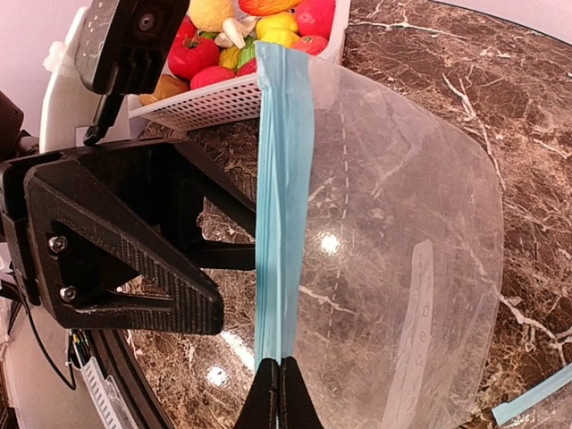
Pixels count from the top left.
Between point (278,324) and point (374,23), the one lying at greater depth is point (374,23).
Between point (267,286) and point (539,164), the greater distance from the camera belongs to point (539,164).
Point (247,180) appears at a camera distance of 15.0 inches.
The depth of point (453,407) minus the depth of point (174,147) comes out to 1.8 inches.
The vector from point (539,164) to point (267,286) has a length of 12.1 inches.
